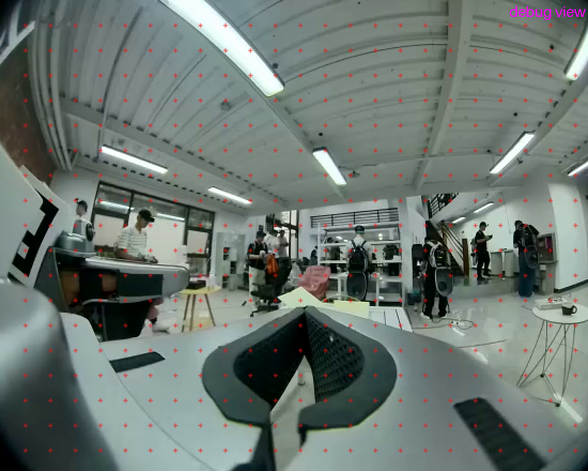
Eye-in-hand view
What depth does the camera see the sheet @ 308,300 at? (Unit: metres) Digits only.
1.0
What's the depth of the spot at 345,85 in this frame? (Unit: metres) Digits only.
1.2
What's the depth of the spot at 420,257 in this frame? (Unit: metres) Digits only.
3.8
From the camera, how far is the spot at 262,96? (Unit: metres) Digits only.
1.2
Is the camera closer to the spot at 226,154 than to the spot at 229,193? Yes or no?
yes
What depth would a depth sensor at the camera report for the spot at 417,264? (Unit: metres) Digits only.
3.8
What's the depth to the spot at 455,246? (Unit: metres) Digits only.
4.6
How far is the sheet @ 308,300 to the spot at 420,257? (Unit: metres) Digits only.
4.4
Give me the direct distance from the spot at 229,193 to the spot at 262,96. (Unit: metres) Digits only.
2.6
